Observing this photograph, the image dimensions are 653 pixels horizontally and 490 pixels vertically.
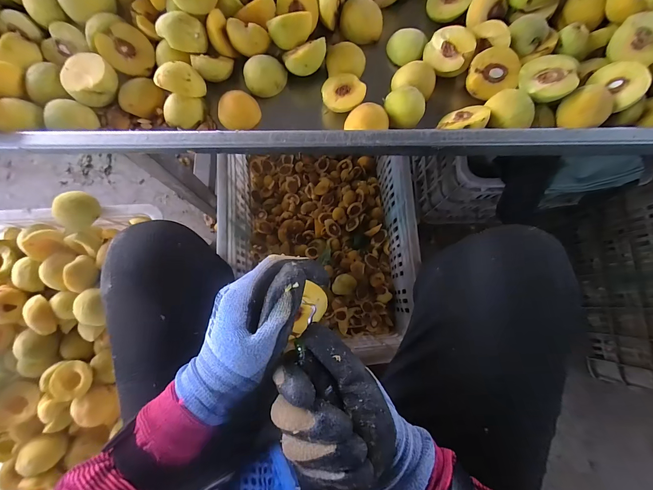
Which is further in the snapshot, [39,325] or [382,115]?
[39,325]

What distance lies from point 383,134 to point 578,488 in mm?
909

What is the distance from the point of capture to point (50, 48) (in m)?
0.394

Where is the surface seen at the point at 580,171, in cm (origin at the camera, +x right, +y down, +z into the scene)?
(41.5, -12.0, 47.9)

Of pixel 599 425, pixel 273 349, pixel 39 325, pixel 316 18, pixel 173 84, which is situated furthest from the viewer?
pixel 599 425

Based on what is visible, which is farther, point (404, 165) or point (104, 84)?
point (404, 165)

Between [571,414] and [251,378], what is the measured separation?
846 millimetres

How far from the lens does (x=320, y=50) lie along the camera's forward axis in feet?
1.296

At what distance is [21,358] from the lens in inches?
19.47

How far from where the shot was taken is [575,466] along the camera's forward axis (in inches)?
26.54

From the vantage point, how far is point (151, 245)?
1.038ft

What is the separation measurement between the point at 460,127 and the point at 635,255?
553mm

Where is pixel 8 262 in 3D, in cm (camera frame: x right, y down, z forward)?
(-55.6, 3.1, 51.2)

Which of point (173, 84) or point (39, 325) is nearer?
point (173, 84)

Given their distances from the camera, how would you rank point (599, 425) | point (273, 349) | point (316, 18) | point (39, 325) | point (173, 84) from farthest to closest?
point (599, 425) > point (39, 325) > point (316, 18) > point (173, 84) > point (273, 349)

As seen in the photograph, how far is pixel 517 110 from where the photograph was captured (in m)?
0.355

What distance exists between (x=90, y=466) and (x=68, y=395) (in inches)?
15.54

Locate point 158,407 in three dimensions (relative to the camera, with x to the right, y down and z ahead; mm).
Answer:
(-127, 123, 222)

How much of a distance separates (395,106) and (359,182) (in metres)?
0.311

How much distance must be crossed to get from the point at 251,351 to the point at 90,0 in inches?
19.66

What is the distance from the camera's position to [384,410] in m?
0.218

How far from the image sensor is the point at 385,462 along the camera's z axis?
0.216 meters

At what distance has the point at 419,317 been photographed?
350 millimetres
